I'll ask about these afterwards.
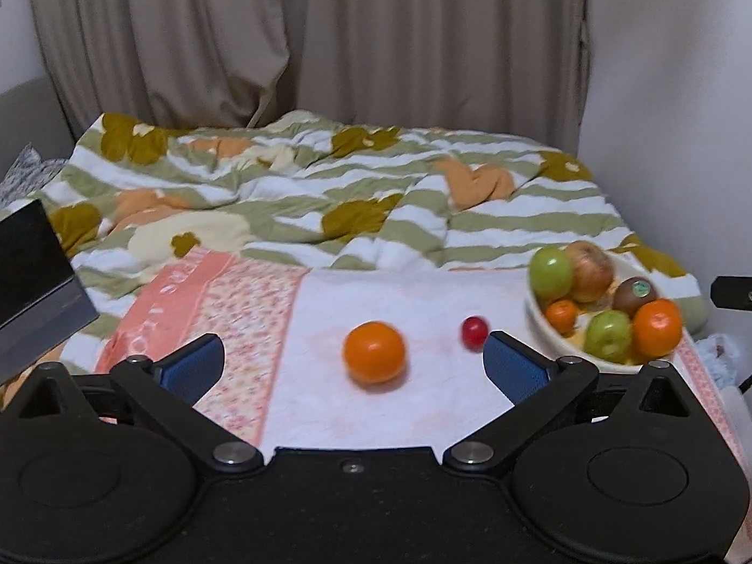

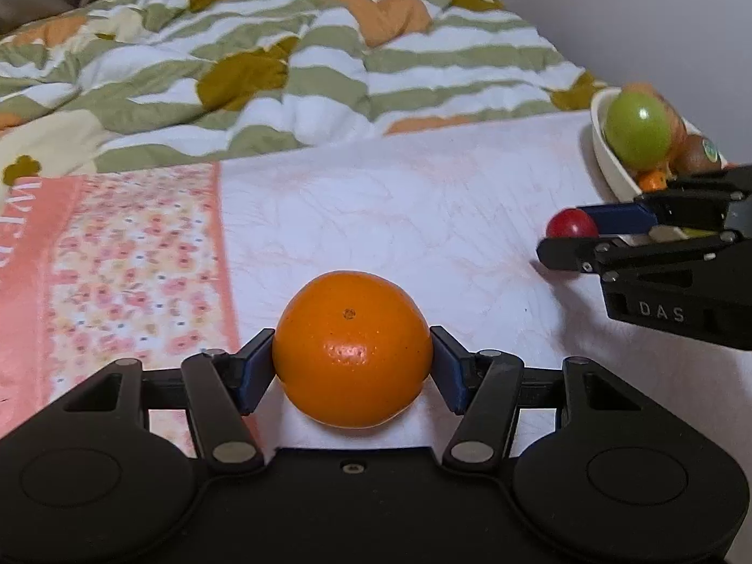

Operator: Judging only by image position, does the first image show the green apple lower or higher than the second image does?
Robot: Lower.
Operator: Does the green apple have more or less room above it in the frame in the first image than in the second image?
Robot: More.
